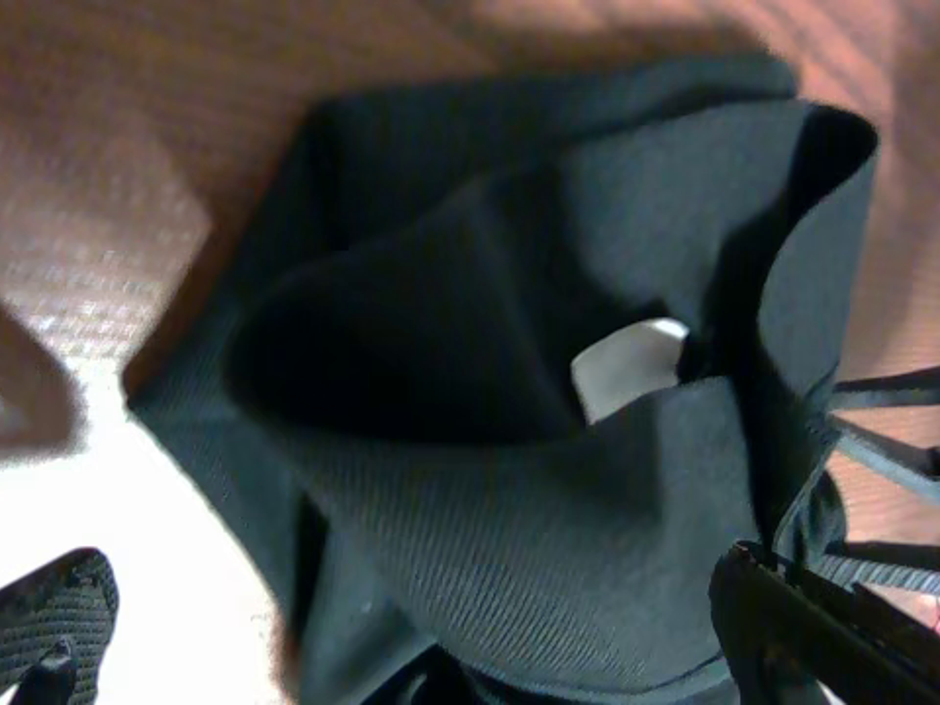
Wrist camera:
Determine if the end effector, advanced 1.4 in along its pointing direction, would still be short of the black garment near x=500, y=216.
Yes.

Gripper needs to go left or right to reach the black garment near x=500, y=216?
To line up with the black garment near x=500, y=216, the gripper must shift right.

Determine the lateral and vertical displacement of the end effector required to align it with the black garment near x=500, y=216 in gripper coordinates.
The sideways and vertical offset from the gripper's axis to the black garment near x=500, y=216 is 0.7 in to the right and 1.5 in up.

